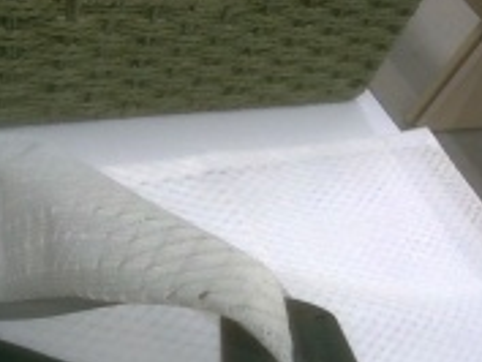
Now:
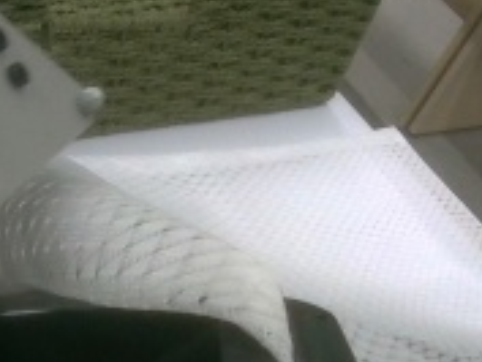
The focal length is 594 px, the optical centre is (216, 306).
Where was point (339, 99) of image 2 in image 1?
[367, 96]
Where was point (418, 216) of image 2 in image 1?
[444, 226]
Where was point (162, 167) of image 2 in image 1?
[183, 157]
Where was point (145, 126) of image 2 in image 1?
[167, 111]
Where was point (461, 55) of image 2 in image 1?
[475, 54]
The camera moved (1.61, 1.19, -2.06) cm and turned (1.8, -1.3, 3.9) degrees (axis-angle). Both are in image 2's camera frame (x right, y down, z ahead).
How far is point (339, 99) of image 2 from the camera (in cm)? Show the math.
In image 1: (367, 96)
Lens distortion: small
Without the rotation = (367, 96) rotated by (-1.8, 1.3, -3.9) degrees = (366, 105)
Shift in x = 366 - 339 = 27 px
Pixels from centre = 366 - 216 = 150 px
Depth = (focal length * move right - pixels from centre * move ahead) / shift = (594 * 1.61 - 150 * (-2.06)) / 27 = (956.34 - (-309)) / 27 = 1265.34 / 27 = 46.9 cm
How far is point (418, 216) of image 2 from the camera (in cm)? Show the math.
In image 1: (444, 226)
Lens distortion: small
Without the rotation = (444, 226) rotated by (-1.8, 1.3, -3.9) degrees = (453, 228)
Shift in x = 453 - 418 = 35 px
Pixels from centre = 453 - 216 = 237 px
Depth = (focal length * move right - pixels from centre * move ahead) / shift = (594 * 1.61 - 237 * (-2.06)) / 35 = (956.34 - (-488.22)) / 35 = 1444.56 / 35 = 41.3 cm
